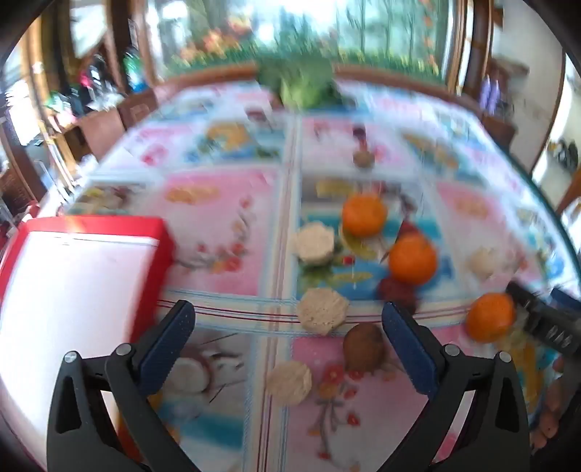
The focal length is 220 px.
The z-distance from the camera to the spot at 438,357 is 6 centimetres.
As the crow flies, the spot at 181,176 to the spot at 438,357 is 26 centimetres.
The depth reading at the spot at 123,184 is 21 centimetres.
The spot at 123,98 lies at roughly 81 centimetres from the camera.
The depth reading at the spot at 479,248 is 15 centimetres.
